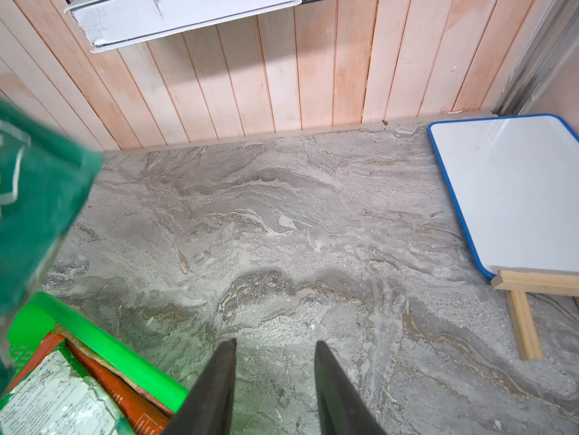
Input: How far away does pixel <233, 106> sit from the point where this was shot? Use millimetres. Tell me briefly.
Output: Close to 537 mm.
Input: Of the two, pixel <194, 323> and the counter at pixel <279, 210>, which is closest to the camera? Tell me briefly.
Output: Pixel <194, 323>.
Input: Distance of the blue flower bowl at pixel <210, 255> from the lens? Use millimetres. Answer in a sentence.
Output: This photo doesn't show any blue flower bowl.
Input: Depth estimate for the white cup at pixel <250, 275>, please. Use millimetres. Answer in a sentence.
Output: I don't see a white cup.
